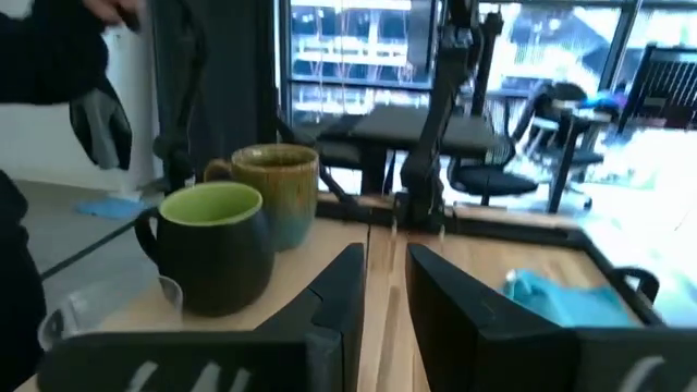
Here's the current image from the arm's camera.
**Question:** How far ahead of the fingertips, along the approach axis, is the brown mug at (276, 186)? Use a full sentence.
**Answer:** Along the tool axis, the brown mug at (276, 186) sits beyond the tool tip by 26.3 cm.

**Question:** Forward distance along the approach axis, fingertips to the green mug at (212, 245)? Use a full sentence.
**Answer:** Ignoring sideways offset, the green mug at (212, 245) is ahead of the fingertips along the tool axis by 15.0 cm.

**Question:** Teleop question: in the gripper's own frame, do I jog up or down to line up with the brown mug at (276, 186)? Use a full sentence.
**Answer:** For pointing at the brown mug at (276, 186), the required vertical shift in gripper coordinates is down.

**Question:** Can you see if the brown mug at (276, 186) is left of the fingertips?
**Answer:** yes

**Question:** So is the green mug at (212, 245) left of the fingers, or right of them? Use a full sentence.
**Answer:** Measured against the claw, the green mug at (212, 245) lies left.

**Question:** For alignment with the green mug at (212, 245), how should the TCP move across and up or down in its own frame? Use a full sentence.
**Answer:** Aligning the claw with the green mug at (212, 245) in the gripper's frame takes 12.3 cm left and 7.8 cm down.

